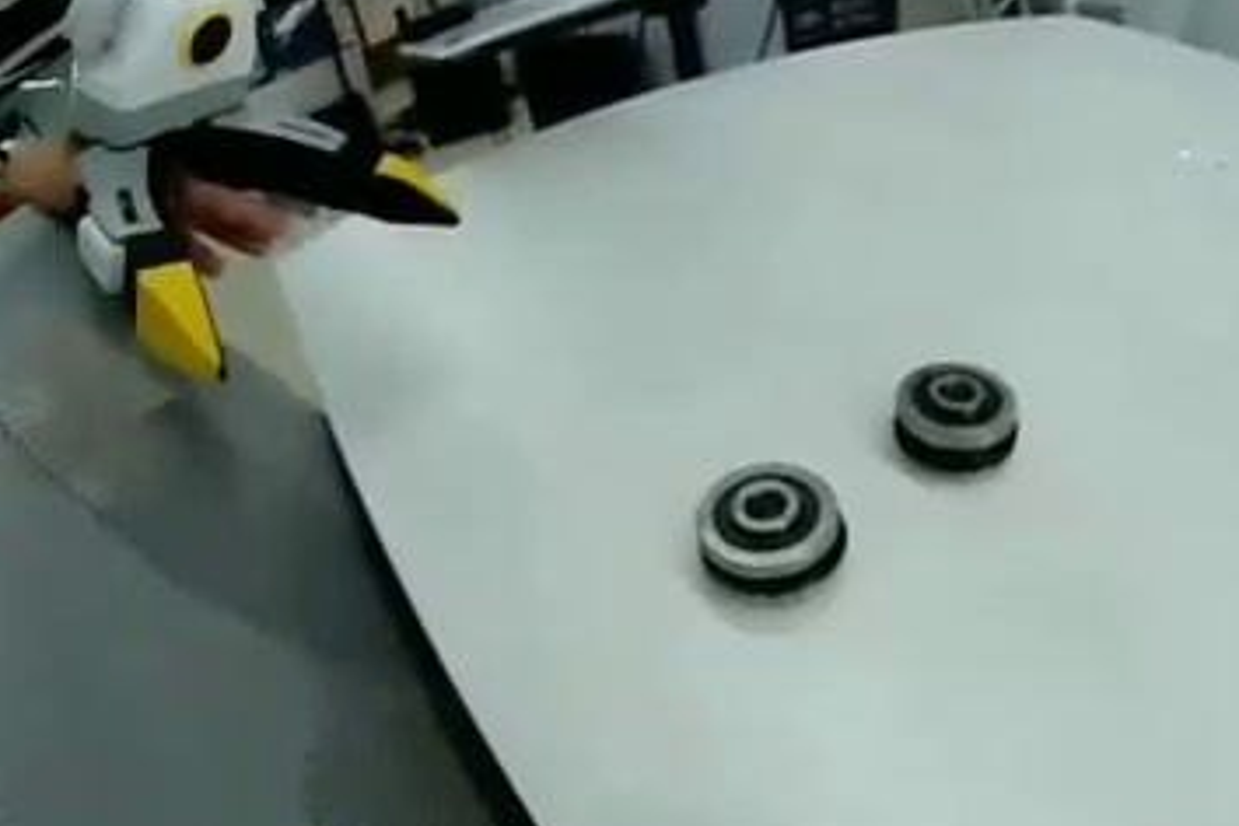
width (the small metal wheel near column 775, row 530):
4.2 cm
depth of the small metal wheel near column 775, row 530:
20.4 cm
